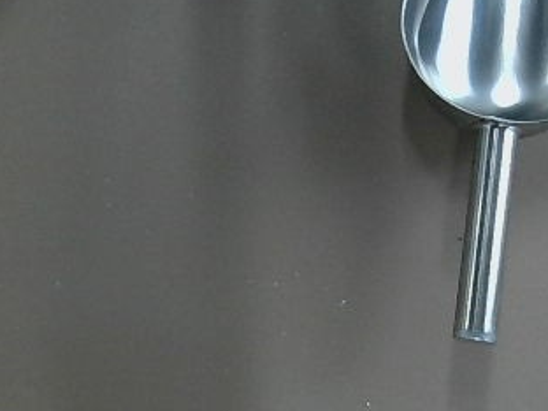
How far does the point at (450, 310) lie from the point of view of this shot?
~38.0 centimeters

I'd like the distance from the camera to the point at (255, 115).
~40.1 centimeters

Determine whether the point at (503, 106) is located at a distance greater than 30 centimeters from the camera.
yes

